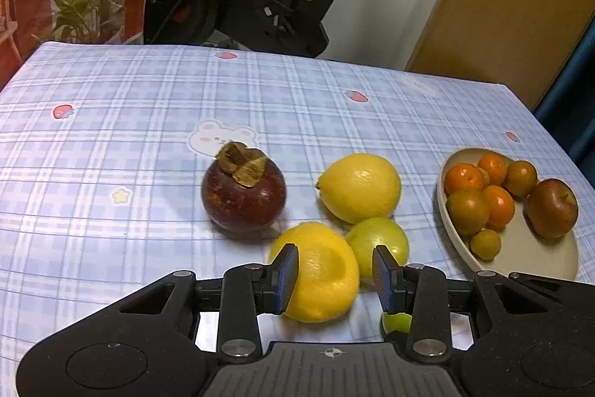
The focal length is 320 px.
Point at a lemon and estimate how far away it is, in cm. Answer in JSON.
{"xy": [323, 272], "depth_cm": 17.5}
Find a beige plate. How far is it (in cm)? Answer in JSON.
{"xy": [535, 255], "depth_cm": 29.1}
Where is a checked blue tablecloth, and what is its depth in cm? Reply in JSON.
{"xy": [123, 125], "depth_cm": 26.1}
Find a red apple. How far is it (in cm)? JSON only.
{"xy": [551, 207], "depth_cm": 28.6}
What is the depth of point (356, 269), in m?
0.191
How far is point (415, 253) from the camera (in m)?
0.262
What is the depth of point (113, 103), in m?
0.276
